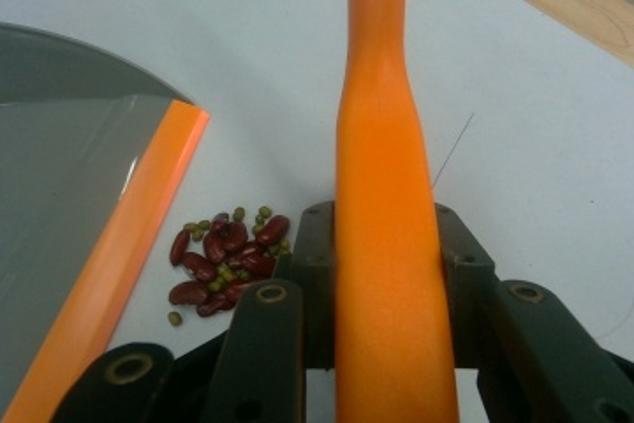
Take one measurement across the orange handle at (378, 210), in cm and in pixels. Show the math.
Actual size: about 2.3 cm
Opposite edges: (335, 212), (434, 209)
Size in pixels = sqrt((434 - 335)^2 + (212 - 209)^2) = 99 px
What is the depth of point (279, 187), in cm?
16.4
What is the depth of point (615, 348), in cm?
14.2
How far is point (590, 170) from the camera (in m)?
0.180
